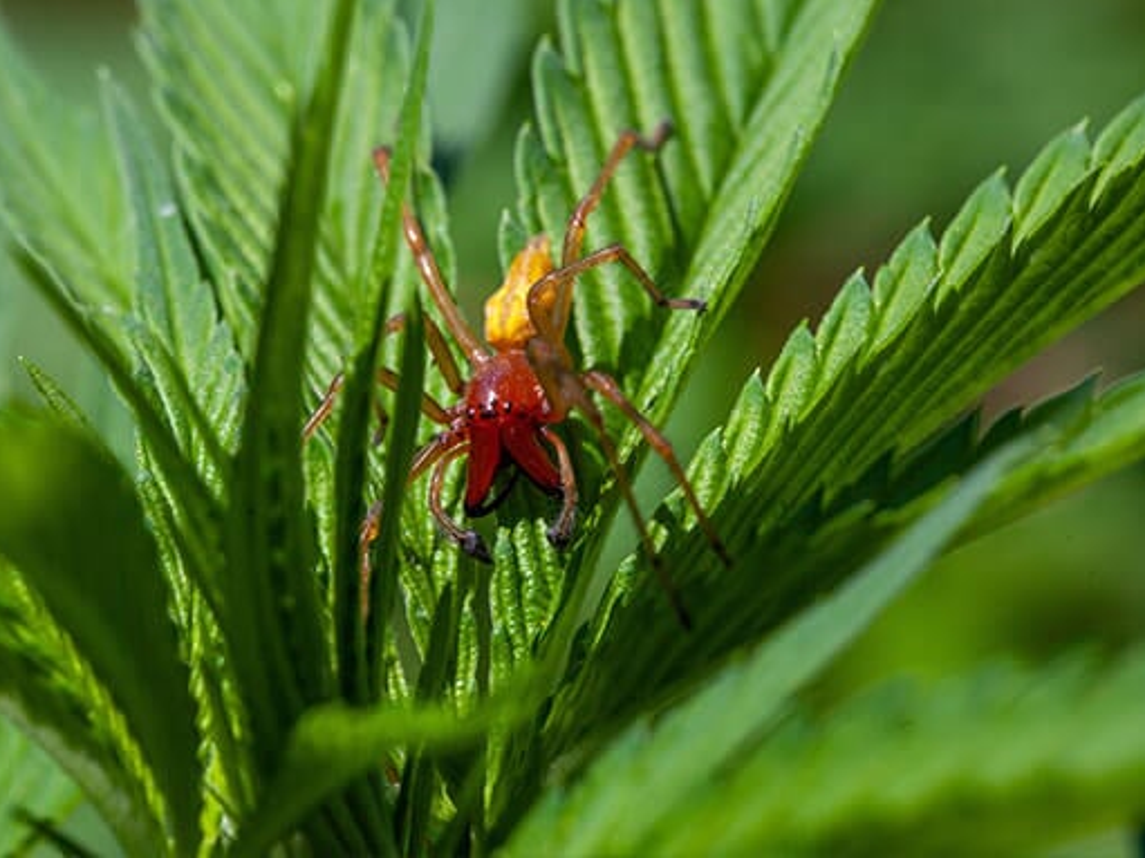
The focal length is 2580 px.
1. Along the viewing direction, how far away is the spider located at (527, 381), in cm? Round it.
15 cm.
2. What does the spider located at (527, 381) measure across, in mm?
24 mm.
